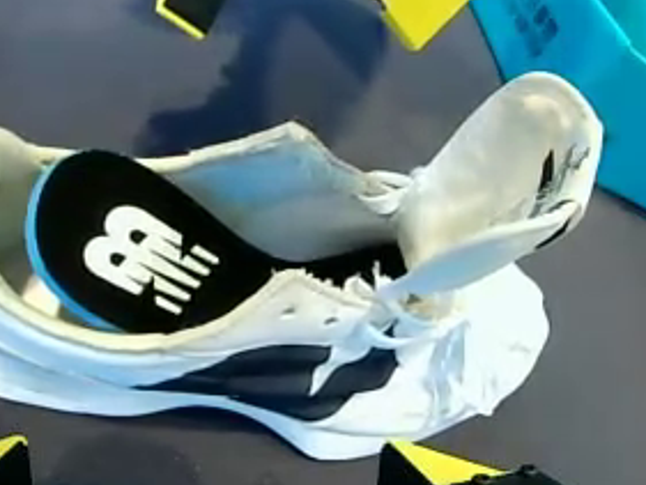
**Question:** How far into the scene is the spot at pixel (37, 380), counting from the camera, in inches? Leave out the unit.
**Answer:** 6.7

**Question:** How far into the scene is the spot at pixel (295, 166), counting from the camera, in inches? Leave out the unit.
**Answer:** 6.4

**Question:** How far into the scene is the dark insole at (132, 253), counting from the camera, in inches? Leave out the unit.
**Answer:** 5.8

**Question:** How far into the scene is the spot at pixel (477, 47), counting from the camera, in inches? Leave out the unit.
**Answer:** 18.7

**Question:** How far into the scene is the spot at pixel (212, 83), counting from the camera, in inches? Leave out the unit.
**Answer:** 12.3

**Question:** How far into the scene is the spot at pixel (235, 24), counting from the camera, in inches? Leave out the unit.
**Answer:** 14.1

